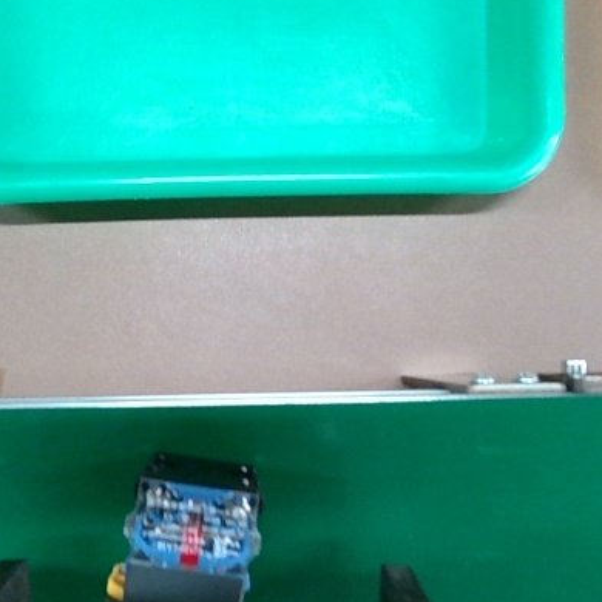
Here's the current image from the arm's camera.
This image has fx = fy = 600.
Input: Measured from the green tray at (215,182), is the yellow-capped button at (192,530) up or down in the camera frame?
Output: Down
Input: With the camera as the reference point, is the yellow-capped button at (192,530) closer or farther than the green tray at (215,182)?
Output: Closer
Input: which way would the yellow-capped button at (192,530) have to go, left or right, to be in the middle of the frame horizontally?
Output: Right
